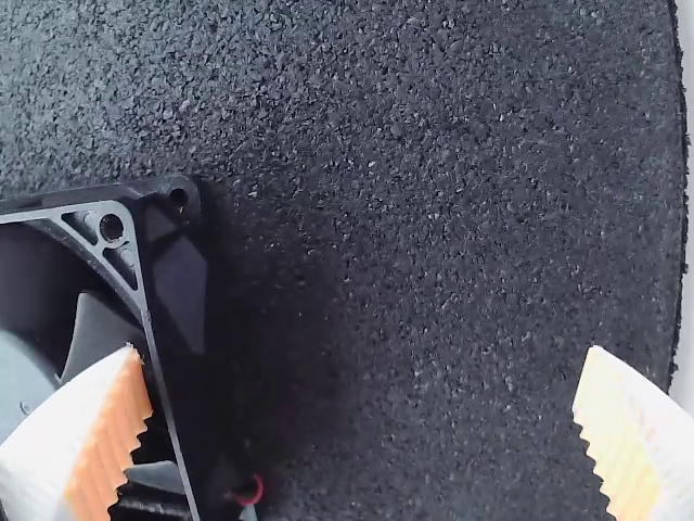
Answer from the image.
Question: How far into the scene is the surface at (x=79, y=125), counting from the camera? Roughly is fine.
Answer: About 12 centimetres from the camera.

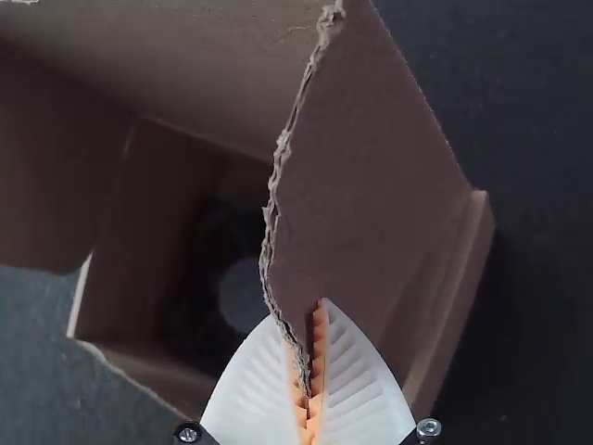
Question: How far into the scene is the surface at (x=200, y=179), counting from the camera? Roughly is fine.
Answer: About 30 centimetres from the camera.

